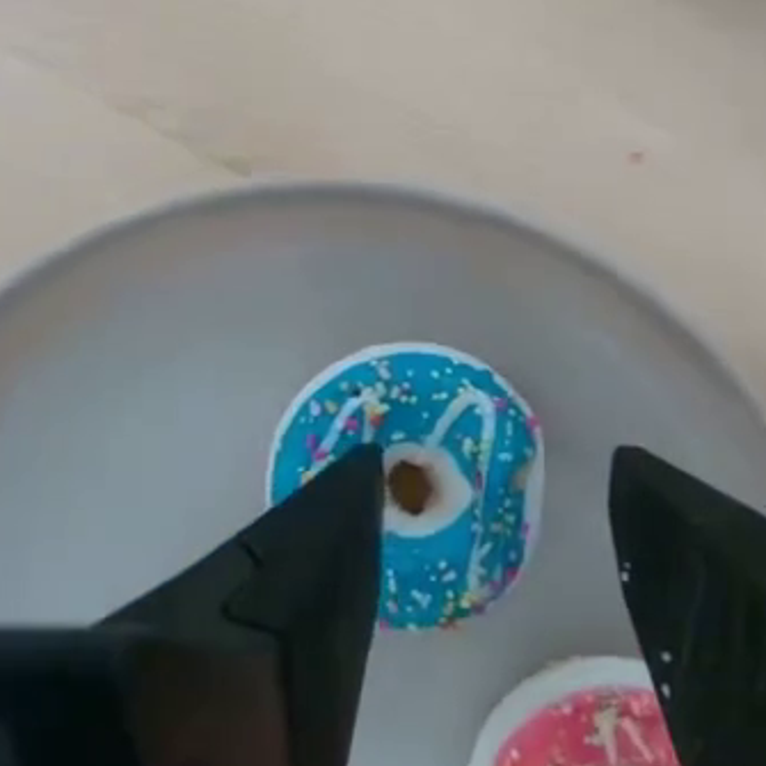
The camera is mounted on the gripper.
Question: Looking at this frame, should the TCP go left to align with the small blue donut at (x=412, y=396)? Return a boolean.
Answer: true

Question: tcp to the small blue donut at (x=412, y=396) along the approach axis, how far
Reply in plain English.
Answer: The small blue donut at (x=412, y=396) lies ahead of the gripper tips, along the gripper axis, by 0.8 inches.

